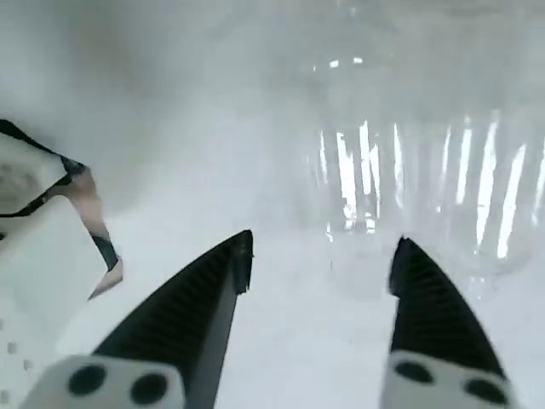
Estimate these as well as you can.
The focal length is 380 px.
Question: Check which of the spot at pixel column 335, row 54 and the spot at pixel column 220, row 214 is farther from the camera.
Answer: The spot at pixel column 220, row 214

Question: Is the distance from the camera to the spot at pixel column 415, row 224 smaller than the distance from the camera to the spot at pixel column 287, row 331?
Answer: Yes

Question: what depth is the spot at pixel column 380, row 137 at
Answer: About 16.6 cm

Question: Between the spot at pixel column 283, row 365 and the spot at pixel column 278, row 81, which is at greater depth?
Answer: The spot at pixel column 283, row 365

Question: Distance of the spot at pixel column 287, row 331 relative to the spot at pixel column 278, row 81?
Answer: About 13.7 cm

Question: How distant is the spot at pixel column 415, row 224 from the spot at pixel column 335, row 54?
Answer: About 8.6 cm

